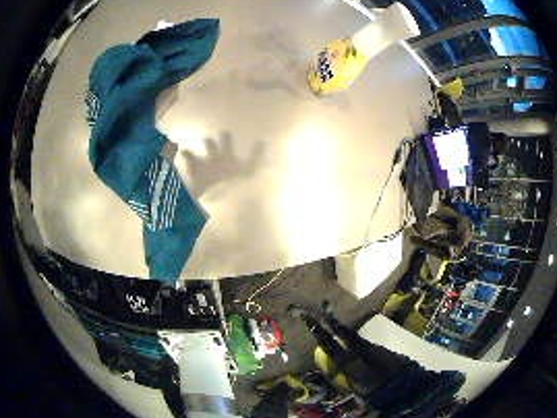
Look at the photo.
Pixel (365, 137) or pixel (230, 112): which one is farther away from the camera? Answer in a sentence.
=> Pixel (365, 137) lies farther out.
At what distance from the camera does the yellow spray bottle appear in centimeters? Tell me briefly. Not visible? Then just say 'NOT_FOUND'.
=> Roughly 19.7 centimetres from the viewpoint.
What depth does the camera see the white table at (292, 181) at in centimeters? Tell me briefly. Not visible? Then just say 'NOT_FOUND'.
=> Roughly 30.7 centimetres from the viewpoint.
